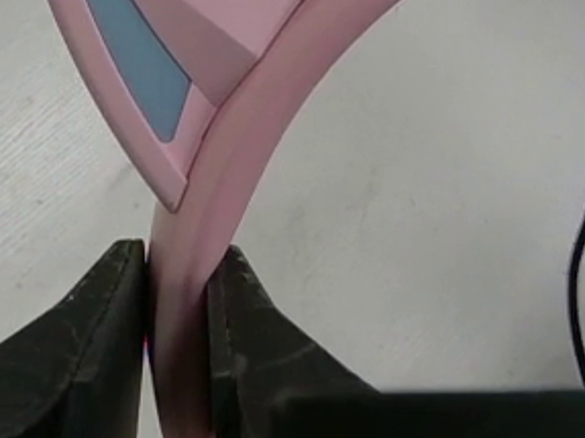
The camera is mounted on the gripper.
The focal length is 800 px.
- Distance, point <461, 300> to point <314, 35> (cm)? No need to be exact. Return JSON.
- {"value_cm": 47}
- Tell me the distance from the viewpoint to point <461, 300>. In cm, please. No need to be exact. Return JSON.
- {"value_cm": 56}
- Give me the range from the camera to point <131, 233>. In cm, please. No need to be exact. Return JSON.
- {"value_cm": 47}
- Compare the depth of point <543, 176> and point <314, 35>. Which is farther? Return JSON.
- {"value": "point <543, 176>"}
